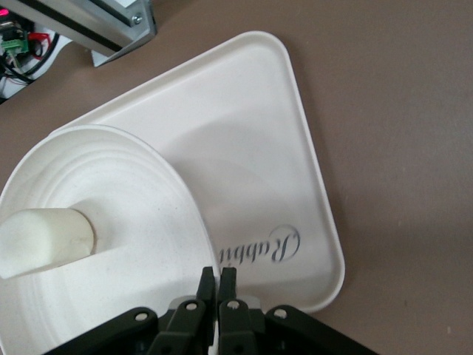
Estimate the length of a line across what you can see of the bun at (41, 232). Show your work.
True size ≈ 3.6 cm
Edge pixels: (35, 209), (50, 267)
Apparent size = √((50 - 35)² + (267 - 209)²) = 60 px
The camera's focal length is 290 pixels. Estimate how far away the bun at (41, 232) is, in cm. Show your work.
Distance = focal length · true size / apparent size = 290 · 3.6 / 60 = 17.4 cm
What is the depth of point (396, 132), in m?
0.197
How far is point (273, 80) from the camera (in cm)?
23.0
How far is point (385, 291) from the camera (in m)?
0.198
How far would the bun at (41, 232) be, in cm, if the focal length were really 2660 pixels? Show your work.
Distance = focal length · true size / apparent size = 2660 · 3.6 / 60 = 159.6 cm
